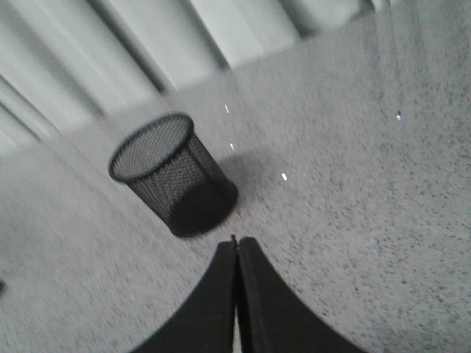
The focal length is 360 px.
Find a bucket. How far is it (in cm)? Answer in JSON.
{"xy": [173, 177], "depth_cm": 30.9}
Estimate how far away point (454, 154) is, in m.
0.285
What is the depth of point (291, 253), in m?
0.290
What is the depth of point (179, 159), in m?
0.304
